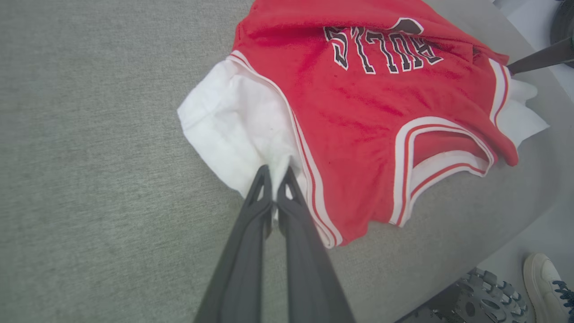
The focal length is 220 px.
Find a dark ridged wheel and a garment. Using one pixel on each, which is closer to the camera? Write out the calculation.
Dark ridged wheel: pixel (484, 296), depth ≈ 39.8 cm
Garment: pixel (358, 103), depth ≈ 20.5 cm
Compare the depths: 20.5 < 39.8
Answer: garment
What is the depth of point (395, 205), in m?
0.17
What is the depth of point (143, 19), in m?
0.18
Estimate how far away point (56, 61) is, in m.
0.15
